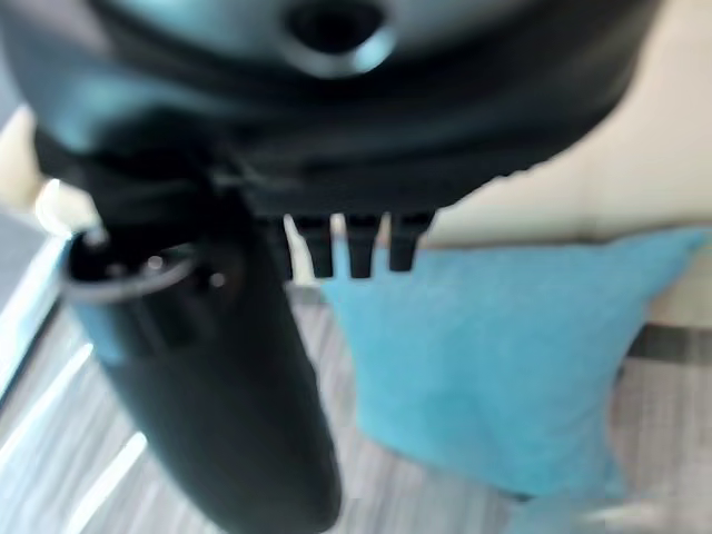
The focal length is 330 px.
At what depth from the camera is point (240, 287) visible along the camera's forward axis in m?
0.063

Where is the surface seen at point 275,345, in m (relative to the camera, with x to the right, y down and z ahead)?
(-0.017, 0.014, 0.072)

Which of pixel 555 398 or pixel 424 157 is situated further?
pixel 555 398

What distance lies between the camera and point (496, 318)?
0.992ft

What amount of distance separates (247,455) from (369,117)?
0.074 metres

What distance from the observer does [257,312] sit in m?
0.067

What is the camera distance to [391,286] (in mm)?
348

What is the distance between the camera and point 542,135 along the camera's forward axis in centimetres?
5.7

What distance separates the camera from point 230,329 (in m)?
0.064

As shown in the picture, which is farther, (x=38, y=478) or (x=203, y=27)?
(x=38, y=478)

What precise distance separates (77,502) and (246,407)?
122.2cm

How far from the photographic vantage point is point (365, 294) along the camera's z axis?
36.9 cm

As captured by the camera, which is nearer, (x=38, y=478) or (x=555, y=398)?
(x=555, y=398)

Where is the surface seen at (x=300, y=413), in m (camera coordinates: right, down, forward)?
(-0.013, 0.032, 0.080)

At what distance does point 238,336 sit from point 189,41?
0.047m

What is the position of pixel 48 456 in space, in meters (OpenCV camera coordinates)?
(-0.904, 0.523, 0.979)

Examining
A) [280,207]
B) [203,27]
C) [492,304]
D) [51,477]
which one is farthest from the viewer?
[51,477]

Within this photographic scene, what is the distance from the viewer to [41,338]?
1.232 m

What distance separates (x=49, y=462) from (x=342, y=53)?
1.403 metres

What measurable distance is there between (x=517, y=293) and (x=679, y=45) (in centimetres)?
19.1

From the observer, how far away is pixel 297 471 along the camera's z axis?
83mm

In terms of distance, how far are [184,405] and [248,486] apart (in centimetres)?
2.9

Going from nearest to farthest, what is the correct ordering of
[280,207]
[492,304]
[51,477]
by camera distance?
1. [280,207]
2. [492,304]
3. [51,477]
